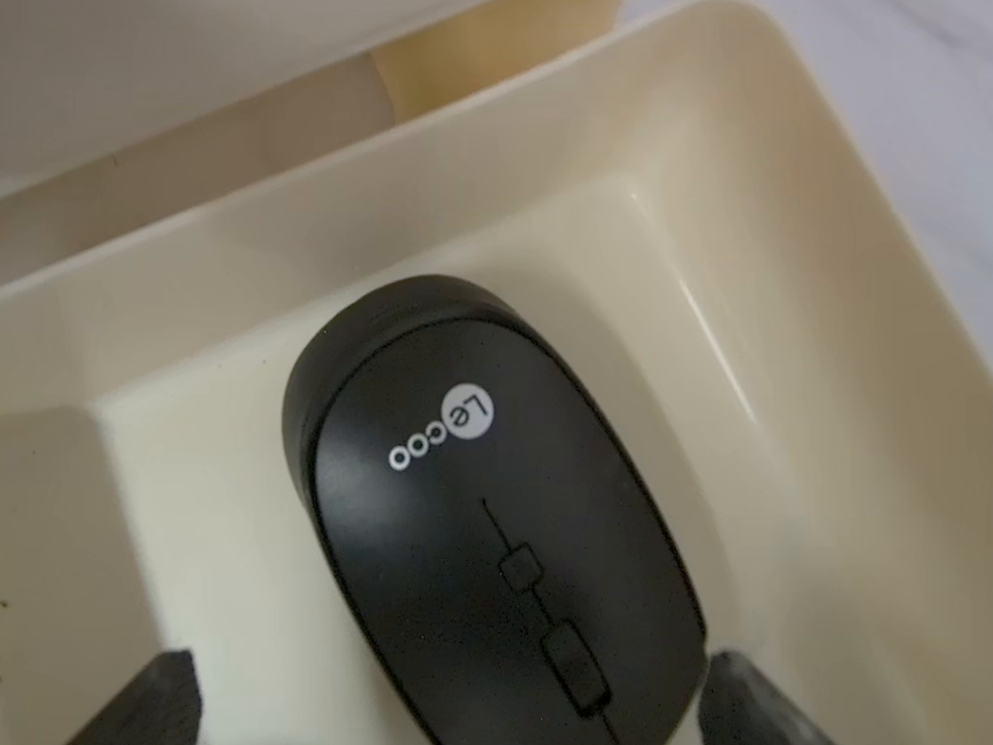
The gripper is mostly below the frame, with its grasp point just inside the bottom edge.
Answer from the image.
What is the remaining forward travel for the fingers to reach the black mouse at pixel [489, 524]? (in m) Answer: 0.023m more.
